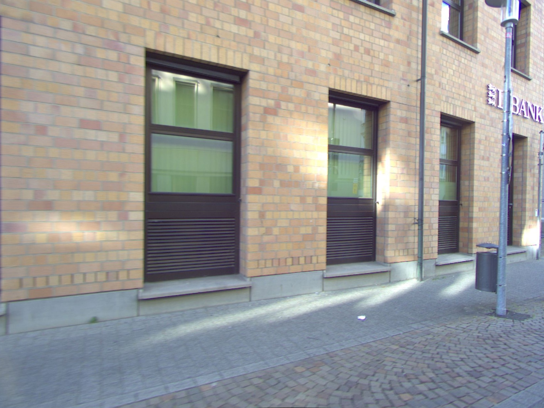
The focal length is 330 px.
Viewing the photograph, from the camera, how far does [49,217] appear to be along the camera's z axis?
4215 mm

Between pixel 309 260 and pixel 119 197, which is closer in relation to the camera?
pixel 119 197

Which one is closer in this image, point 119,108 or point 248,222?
point 119,108

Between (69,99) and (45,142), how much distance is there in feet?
1.89

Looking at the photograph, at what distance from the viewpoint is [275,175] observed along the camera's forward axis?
5488 mm

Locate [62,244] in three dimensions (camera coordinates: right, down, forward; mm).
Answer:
(-2549, 481, 4269)

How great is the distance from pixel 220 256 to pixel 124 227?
1551mm

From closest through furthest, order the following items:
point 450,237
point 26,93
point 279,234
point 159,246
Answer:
point 26,93 → point 159,246 → point 279,234 → point 450,237

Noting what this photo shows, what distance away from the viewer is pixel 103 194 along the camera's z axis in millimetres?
4450

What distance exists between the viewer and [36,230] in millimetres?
4148

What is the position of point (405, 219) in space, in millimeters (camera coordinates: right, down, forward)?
(2782, 319, 6810)

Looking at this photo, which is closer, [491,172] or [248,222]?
[248,222]

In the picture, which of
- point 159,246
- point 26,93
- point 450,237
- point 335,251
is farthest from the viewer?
point 450,237

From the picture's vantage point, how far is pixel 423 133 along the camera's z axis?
6991 millimetres

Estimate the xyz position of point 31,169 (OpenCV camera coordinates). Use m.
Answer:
(-2.80, -0.39, 4.12)

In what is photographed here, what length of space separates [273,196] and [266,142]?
2.71 feet

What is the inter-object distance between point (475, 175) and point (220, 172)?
20.9 ft

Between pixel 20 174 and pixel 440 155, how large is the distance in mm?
8402

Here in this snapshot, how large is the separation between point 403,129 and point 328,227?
2499 millimetres

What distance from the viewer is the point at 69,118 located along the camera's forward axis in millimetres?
4272

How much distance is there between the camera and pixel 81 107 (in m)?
4.33

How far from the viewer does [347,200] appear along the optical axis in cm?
665

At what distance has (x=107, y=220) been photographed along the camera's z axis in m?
4.48
